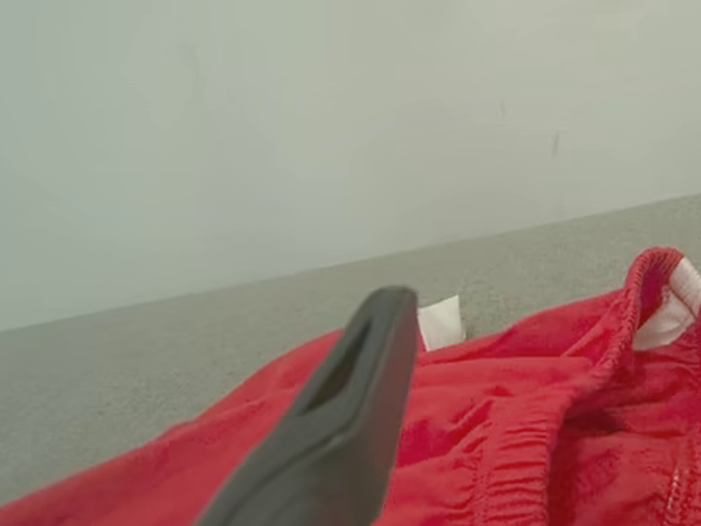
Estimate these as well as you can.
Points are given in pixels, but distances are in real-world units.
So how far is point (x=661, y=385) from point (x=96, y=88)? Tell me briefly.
Just about 23.7 in.
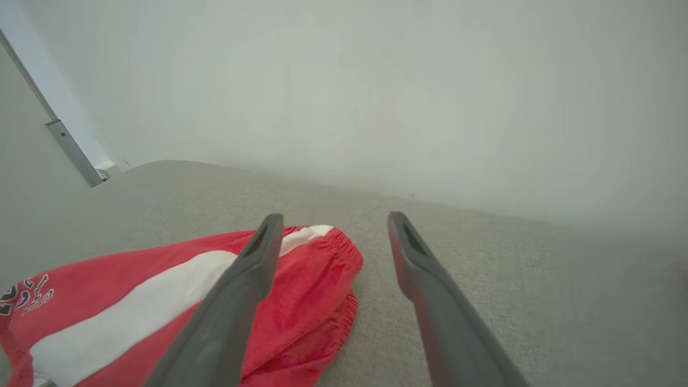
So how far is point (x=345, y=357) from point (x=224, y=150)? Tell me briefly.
Just about 23.9 in.
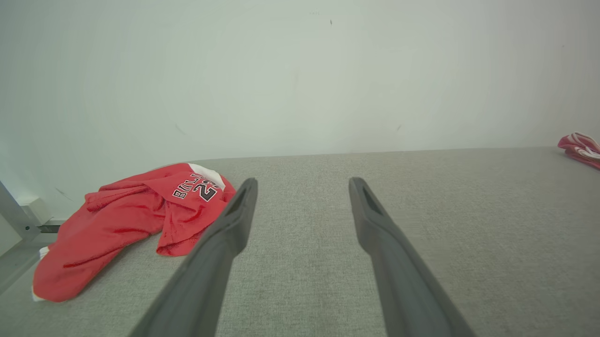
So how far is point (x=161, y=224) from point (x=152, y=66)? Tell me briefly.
Just about 17.8 in.
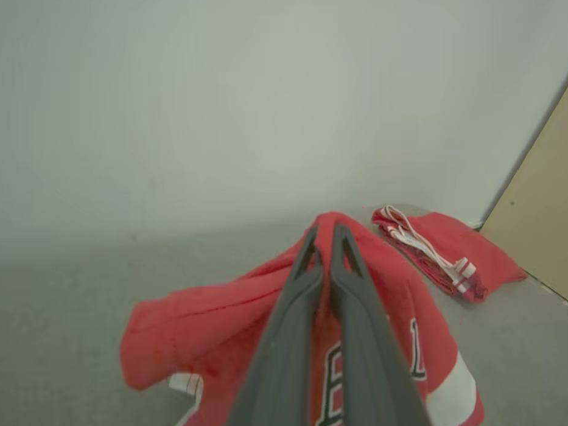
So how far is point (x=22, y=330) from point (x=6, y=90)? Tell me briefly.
Just about 10.0 in.
